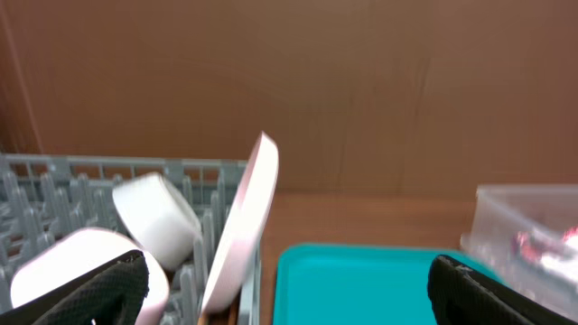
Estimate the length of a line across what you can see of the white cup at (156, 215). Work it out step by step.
Physical size ≈ 10.8 cm
Edges: (129, 181), (188, 256)
Apparent size = √((188 - 129)² + (256 - 181)²) = 95 px
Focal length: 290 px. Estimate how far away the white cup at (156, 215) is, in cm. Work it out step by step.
Distance = focal length × physical size / apparent size = 290 × 10.8 / 95 = 33.0 cm
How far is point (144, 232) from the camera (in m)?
0.295
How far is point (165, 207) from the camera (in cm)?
31.0
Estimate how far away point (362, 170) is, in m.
0.640
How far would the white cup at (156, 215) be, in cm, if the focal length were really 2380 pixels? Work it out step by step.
Distance = focal length × physical size / apparent size = 2380 × 10.8 / 95 = 270.6 cm
